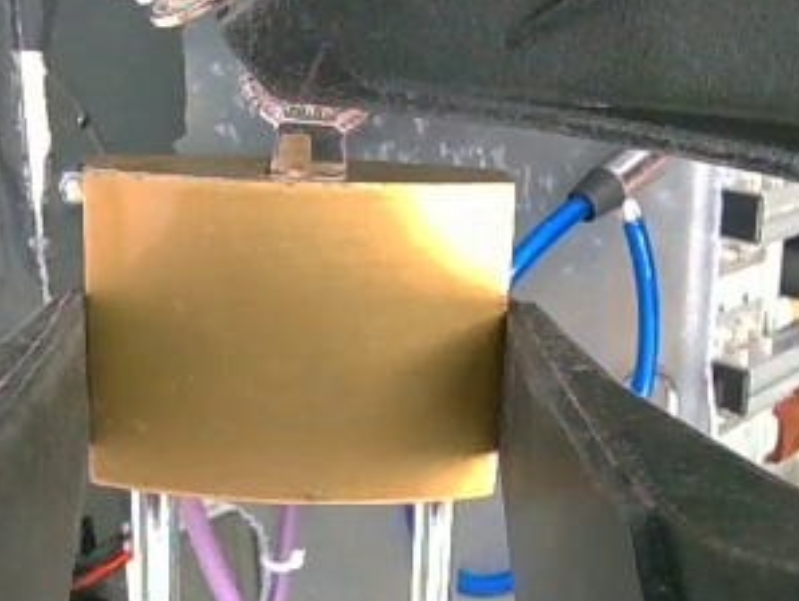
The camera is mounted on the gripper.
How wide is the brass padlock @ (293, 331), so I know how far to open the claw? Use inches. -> Best guess: 2 inches.
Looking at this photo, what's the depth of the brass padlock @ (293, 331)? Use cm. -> About 13 centimeters.
